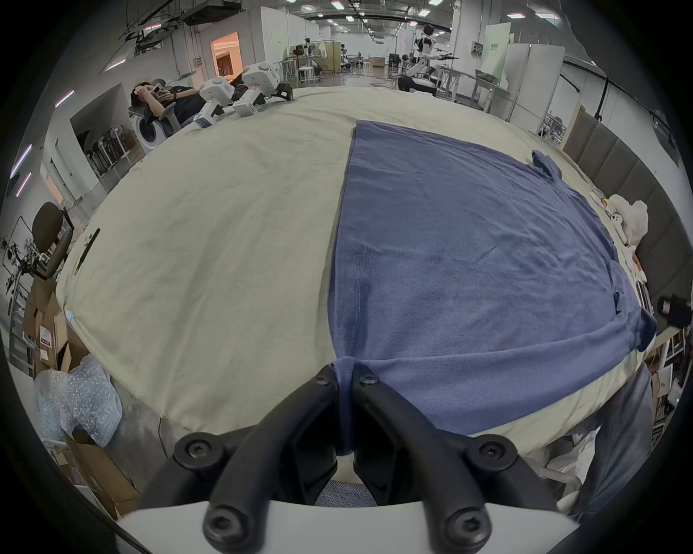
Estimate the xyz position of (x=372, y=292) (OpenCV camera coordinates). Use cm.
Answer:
(1.9, 1.1, 15.0)

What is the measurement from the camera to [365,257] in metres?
0.163

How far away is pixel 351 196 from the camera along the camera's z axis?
20.4 centimetres

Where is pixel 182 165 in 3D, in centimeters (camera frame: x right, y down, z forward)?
(-35.4, -24.1, 30.2)

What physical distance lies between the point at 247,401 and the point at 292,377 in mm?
39

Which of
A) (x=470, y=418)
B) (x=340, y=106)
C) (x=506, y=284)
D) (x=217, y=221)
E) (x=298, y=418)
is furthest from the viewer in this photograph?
(x=340, y=106)

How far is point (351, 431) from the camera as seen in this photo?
0.082m

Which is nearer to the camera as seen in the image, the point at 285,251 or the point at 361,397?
the point at 361,397

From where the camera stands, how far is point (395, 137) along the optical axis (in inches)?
11.08

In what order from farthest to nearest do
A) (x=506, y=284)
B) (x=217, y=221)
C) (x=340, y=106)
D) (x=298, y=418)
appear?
(x=340, y=106) → (x=217, y=221) → (x=506, y=284) → (x=298, y=418)

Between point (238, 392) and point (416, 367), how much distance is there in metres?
0.125

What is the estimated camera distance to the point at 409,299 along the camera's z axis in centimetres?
14.8

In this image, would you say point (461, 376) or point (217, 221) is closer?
point (461, 376)

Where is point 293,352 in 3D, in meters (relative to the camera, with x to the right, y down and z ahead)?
(-0.037, 0.052, 0.133)

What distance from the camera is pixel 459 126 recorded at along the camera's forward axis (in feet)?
1.412

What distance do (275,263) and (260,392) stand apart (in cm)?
10.4

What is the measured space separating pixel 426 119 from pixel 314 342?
1.996 feet

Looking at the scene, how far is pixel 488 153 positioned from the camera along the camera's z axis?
0.943 ft

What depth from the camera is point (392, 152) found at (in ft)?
0.835

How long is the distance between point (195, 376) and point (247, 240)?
13.0 centimetres

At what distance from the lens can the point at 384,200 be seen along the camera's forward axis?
20.3 cm

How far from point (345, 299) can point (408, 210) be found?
11.8 centimetres

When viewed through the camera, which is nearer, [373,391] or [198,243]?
[373,391]
